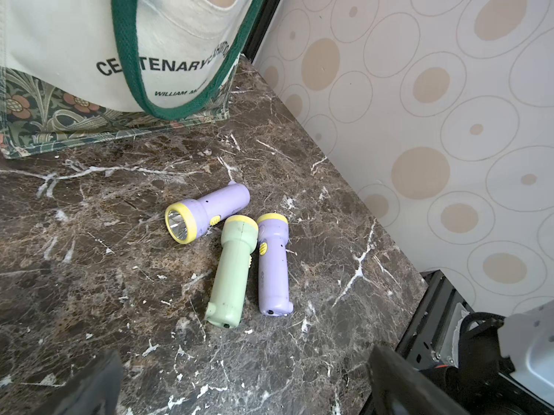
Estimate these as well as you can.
Measured against the tote bag near <78, 71>, the pale green flashlight near <239, 236> falls to the right in the image.
Direction to move the gripper sideways, toward the lilac flashlight near <274, 285>: right.
Gripper direction (vertical, image) to get closer to the tote bag near <78, 71>: up.
The vertical direction in the picture that takes the tote bag near <78, 71> to the pale green flashlight near <239, 236> is down.
The vertical direction in the picture that takes the lilac flashlight near <274, 285> to the tote bag near <78, 71> is up.
